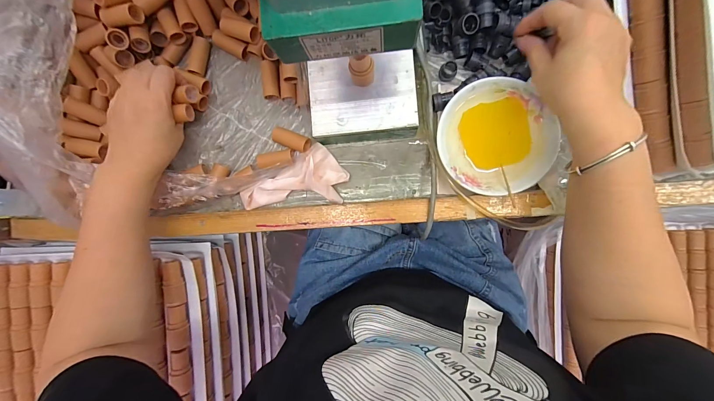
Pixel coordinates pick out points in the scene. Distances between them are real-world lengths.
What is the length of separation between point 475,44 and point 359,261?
0.322 m

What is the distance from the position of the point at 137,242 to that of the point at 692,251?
0.862 metres

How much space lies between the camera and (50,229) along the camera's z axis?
1.444ft

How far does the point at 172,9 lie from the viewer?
376mm

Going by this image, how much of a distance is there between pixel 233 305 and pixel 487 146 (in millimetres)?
444

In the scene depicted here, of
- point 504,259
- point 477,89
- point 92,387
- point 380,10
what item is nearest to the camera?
point 380,10

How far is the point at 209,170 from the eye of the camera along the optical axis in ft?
1.311

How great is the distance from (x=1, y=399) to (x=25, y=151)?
0.362 meters

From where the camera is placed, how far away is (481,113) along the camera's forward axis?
0.359m

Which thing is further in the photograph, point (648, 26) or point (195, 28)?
point (195, 28)

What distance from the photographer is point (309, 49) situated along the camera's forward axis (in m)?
0.190

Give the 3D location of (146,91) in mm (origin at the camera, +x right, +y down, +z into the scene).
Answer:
(-225, -117, 326)

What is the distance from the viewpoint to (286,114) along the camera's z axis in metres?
0.403

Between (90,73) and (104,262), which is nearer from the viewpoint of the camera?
(104,262)

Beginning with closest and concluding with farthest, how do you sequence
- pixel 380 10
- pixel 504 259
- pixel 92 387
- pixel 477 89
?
pixel 380 10
pixel 92 387
pixel 477 89
pixel 504 259

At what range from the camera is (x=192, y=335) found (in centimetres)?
40.4

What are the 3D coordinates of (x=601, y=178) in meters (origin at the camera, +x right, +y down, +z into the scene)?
(0.214, -0.019, 0.266)

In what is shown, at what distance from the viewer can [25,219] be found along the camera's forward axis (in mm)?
414

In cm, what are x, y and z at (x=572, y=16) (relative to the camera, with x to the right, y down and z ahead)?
(18.3, -15.6, 25.8)

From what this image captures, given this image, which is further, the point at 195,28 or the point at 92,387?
the point at 195,28

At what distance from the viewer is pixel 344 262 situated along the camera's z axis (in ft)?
1.492

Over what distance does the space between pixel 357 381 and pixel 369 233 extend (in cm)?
25.1

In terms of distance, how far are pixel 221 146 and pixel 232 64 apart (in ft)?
0.366
